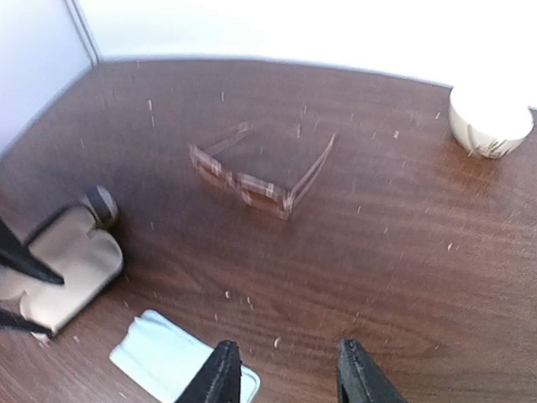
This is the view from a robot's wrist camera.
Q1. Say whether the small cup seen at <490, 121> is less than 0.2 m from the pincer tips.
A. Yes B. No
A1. B

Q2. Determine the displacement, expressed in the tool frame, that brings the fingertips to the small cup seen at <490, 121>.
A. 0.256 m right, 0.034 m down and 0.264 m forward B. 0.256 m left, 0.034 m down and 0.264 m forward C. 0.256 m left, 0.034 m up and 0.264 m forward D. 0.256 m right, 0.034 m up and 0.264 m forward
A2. D

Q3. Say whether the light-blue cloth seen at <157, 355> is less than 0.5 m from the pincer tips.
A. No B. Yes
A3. B

